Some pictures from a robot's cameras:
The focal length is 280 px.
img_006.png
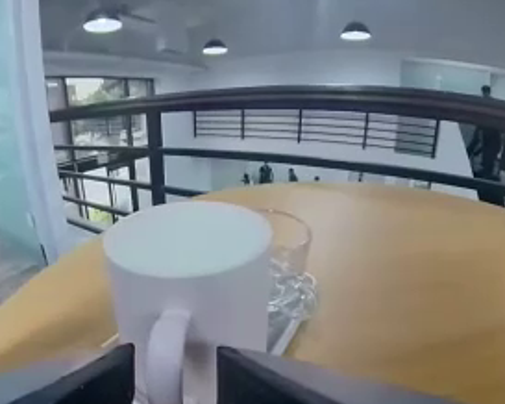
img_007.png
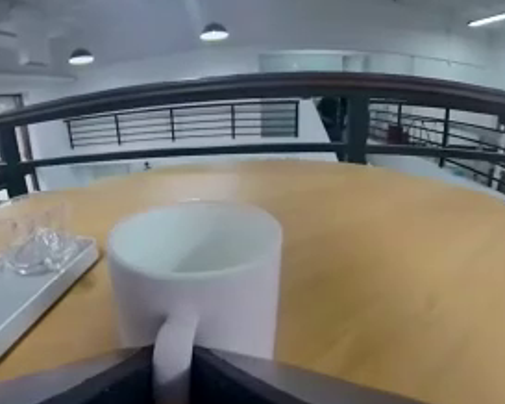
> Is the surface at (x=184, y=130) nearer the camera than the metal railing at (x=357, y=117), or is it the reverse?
metal railing at (x=357, y=117)
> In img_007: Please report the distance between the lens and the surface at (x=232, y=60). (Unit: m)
5.53
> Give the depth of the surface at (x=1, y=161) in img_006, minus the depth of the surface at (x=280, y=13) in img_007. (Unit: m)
-3.58
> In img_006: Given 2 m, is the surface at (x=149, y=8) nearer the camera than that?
Nope.
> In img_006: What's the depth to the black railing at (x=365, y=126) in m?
5.36
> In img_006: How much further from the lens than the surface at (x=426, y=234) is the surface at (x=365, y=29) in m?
3.77
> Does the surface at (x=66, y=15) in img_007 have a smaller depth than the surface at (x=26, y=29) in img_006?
Nope.
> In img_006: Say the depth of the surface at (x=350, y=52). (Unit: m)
5.18
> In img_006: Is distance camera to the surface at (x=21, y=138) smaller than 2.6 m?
Yep.
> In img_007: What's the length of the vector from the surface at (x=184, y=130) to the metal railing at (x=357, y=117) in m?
5.46
